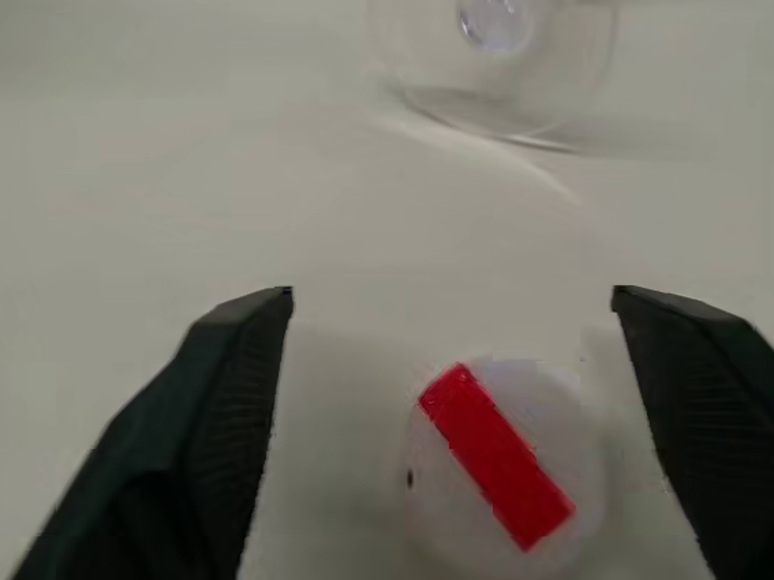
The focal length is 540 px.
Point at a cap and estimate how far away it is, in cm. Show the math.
Location: (501, 455)
Endpoints: (406, 469), (602, 469)
Size in pixels = 602 - 406 = 196 px
Real size ≈ 3.6 cm
Distance = focal length · real size / size in pixels = 540 · 3.6 / 196 = 9.9 cm
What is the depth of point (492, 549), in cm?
9.0
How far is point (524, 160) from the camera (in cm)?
16.9
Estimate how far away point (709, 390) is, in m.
0.072
